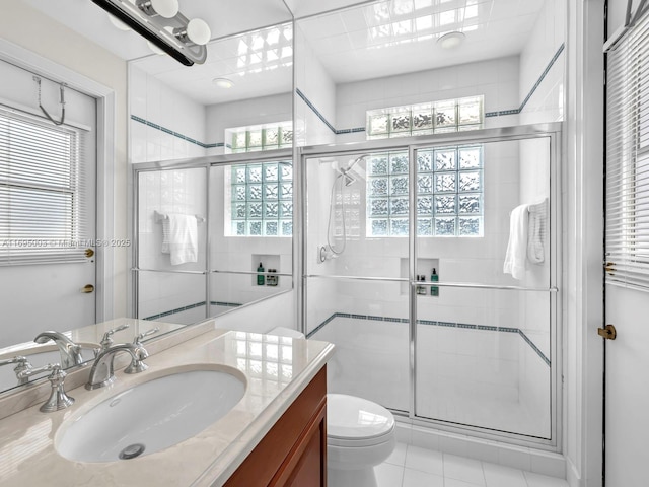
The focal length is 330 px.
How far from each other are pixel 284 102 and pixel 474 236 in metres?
1.51

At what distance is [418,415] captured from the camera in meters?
2.10

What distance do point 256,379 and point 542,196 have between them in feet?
6.00

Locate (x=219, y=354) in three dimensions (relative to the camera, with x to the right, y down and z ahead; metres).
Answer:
(-0.35, 0.37, 1.10)

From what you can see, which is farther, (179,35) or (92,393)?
(179,35)

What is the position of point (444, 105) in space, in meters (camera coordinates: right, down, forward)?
(1.04, -1.19, 2.85)

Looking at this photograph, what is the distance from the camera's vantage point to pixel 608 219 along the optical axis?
1.48 m

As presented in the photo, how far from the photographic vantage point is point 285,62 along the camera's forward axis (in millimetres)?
2201

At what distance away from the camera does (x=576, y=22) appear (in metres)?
1.57

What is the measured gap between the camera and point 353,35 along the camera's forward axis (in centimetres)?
239

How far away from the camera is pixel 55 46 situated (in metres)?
0.84

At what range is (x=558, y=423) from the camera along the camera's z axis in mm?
1806

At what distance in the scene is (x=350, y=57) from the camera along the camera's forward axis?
2.65m

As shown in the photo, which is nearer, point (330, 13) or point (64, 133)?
point (64, 133)

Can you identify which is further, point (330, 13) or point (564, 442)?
point (330, 13)

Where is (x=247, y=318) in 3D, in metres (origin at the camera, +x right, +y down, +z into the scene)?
(-0.44, 0.43, 1.88)

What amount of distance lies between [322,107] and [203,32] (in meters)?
1.43

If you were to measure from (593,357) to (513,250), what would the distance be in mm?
664

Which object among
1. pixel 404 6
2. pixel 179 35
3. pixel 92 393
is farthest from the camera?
pixel 404 6

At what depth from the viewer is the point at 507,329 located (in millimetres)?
2059

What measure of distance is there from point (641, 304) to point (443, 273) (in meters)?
0.98

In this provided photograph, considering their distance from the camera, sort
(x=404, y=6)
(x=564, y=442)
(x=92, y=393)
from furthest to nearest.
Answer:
(x=404, y=6) > (x=564, y=442) > (x=92, y=393)

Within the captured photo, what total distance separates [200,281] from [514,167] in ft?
6.08
